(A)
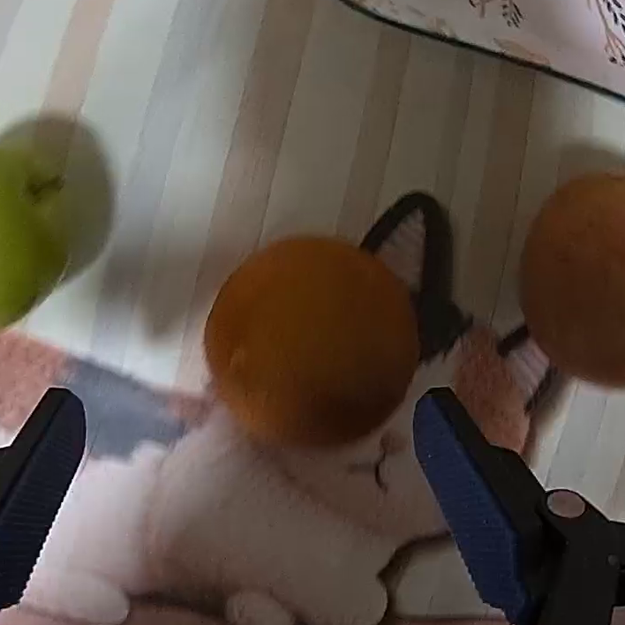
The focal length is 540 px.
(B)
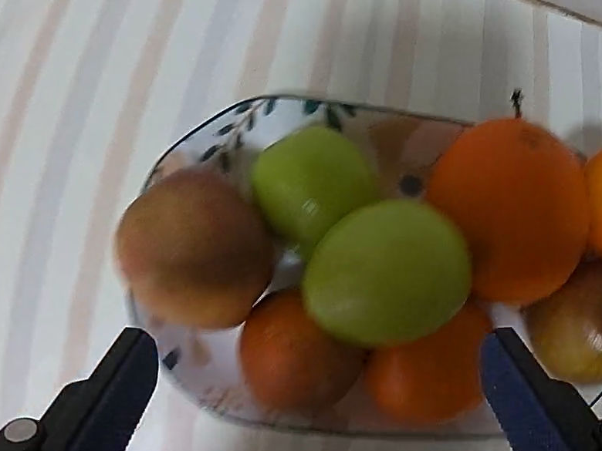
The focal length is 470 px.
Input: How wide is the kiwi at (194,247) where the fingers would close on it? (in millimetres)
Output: Around 59 mm across.
